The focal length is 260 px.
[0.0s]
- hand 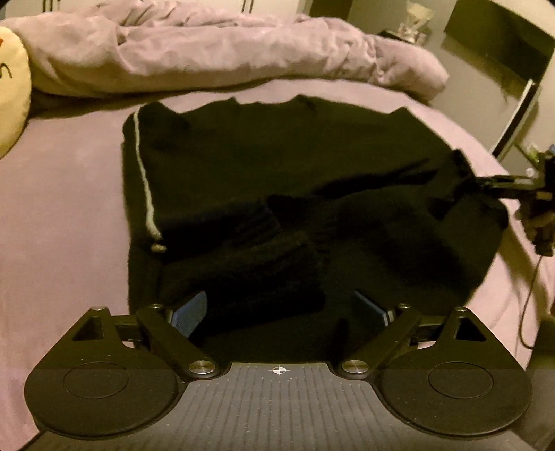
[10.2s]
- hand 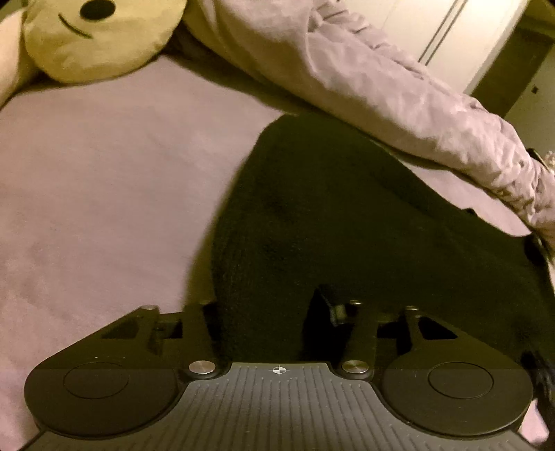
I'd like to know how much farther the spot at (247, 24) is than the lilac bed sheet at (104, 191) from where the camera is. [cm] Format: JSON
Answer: {"result_cm": 9.5}
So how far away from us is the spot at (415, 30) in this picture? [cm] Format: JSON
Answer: {"result_cm": 123.6}
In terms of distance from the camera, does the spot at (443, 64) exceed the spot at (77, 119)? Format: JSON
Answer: {"result": true}
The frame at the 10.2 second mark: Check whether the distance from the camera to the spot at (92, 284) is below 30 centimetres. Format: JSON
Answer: {"result": true}
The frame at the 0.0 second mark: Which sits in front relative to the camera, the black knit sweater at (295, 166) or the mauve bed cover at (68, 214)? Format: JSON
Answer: {"result": "mauve bed cover"}
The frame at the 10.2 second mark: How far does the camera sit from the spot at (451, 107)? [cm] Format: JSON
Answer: {"result_cm": 34.8}
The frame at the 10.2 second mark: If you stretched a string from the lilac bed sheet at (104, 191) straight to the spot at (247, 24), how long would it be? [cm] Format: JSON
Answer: {"result_cm": 27.2}
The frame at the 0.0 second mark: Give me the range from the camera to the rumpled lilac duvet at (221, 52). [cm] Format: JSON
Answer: {"result_cm": 40.4}
